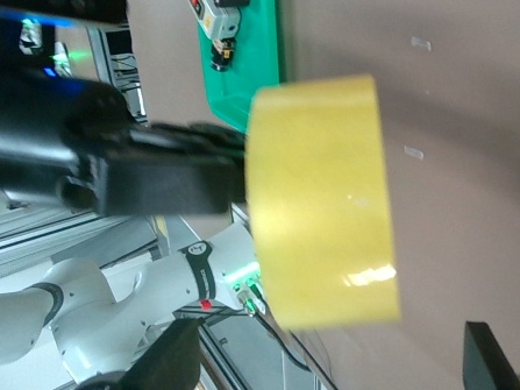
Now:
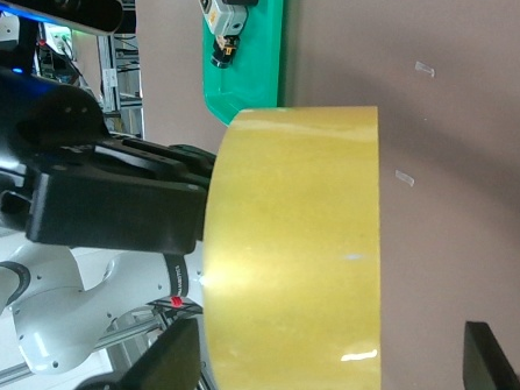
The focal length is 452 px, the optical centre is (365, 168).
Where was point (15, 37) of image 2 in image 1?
[39, 44]
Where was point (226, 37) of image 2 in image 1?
[223, 41]
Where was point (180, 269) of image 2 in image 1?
[206, 272]
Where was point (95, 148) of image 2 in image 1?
[131, 134]
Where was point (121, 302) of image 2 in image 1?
[153, 309]
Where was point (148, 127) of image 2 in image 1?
hidden
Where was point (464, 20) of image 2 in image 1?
out of view
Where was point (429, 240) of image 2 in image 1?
[445, 210]
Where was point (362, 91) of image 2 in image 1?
[362, 74]
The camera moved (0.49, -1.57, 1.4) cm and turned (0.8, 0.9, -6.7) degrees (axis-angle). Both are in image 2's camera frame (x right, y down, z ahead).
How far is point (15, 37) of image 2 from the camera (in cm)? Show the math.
In image 1: (39, 44)
Lens distortion: too large to triangulate
Depth ≈ 23.2 cm
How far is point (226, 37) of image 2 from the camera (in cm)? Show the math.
In image 1: (223, 41)
Lens distortion: small
With the camera's turn undone = (223, 41) rotated by (-0.8, -0.9, 6.7) degrees = (231, 31)
Disparity in y = 31 - 37 = -6 px, too small to triangulate
Depth ≈ 77.6 cm
